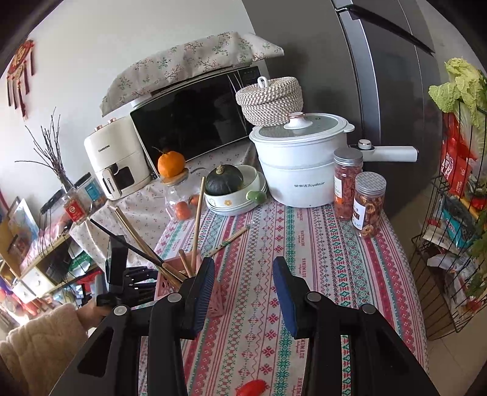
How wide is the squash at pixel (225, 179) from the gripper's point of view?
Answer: roughly 9.5 cm
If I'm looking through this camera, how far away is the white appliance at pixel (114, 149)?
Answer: roughly 52.3 cm
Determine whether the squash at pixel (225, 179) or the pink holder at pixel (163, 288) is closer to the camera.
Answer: the pink holder
